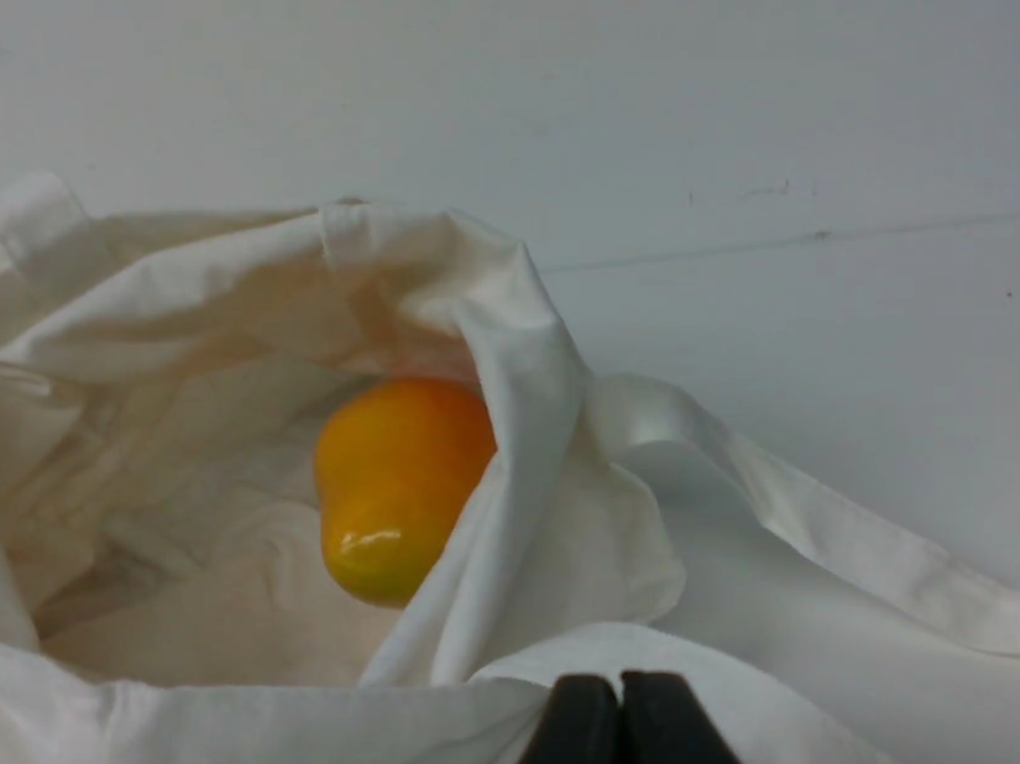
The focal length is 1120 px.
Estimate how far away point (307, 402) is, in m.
0.41
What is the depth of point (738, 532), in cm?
39.7
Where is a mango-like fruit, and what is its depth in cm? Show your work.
Pixel: (398, 481)
Opposite edges: (336, 579), (442, 378)
Span in pixels = sqrt((442 - 336)^2 + (579 - 378)^2) = 227 px
Real span ≈ 7.6 cm
Depth = focal length * real span / span in pixels = 1120 * 7.6 / 227 = 37.5 cm
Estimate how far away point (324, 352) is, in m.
0.38
